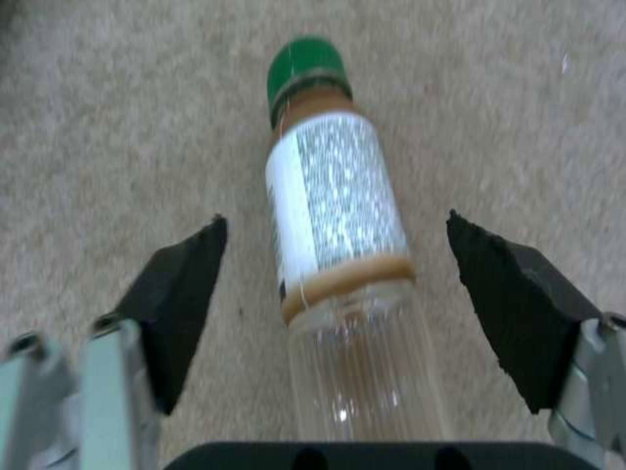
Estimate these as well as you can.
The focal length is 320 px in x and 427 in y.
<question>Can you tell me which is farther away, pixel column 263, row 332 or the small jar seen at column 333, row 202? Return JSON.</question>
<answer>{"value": "pixel column 263, row 332"}</answer>
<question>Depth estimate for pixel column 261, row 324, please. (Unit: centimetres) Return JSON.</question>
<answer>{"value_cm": 14.7}</answer>
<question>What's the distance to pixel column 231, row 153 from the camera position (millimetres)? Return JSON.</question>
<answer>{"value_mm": 174}</answer>
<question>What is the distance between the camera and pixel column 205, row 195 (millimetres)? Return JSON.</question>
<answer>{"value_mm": 168}</answer>
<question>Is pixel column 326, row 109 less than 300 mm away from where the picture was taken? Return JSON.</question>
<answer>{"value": true}</answer>
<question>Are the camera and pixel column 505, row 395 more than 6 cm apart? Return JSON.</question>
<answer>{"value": true}</answer>
